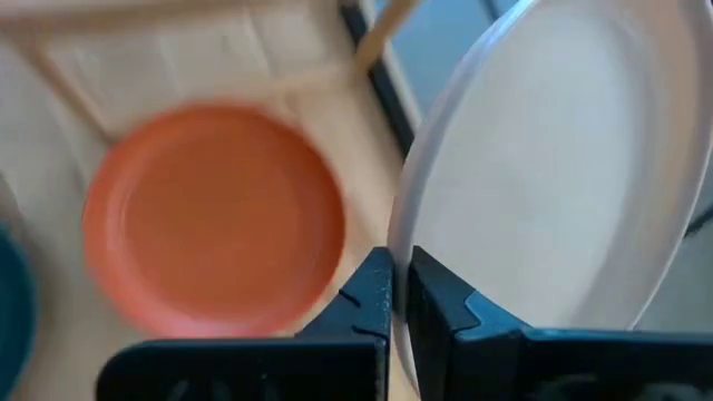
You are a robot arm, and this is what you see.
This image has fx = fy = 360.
depth from camera for the spot at (274, 199)
I need it in centimeters. Use a full sentence.
Answer:
The distance from the camera to the spot at (274, 199) comes out to 33 cm.
depth from camera for the spot at (173, 123)
I need it in centimeters. Use a full sentence.
Answer:
The distance from the camera to the spot at (173, 123) comes out to 29 cm.
depth from camera for the spot at (79, 99)
I need it in centimeters. Use a full sentence.
Answer:
The distance from the camera to the spot at (79, 99) comes out to 29 cm.
depth from camera for the spot at (71, 133)
I need it in centimeters. Use a full sentence.
Answer:
The distance from the camera to the spot at (71, 133) comes out to 29 cm.
depth from camera for the spot at (507, 26)
I need it in centimeters. Use a full sentence.
Answer:
The distance from the camera to the spot at (507, 26) comes out to 10 cm.
depth from camera for the spot at (657, 166)
I need it in centimeters. Use a full sentence.
Answer:
The distance from the camera to the spot at (657, 166) comes out to 19 cm.
